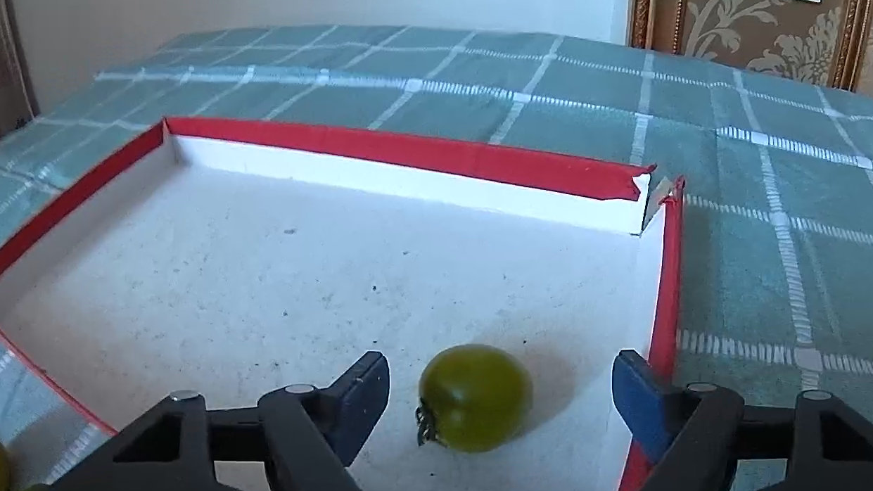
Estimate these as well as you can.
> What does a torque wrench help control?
How tightly a bolt is turned.
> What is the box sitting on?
It sits on a surface covered with a blue-green cloth with white lines.
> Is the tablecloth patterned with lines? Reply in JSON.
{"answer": "yes"}
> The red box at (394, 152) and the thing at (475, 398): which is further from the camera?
The red box
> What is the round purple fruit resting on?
It's green, not purple; a white box bottom.
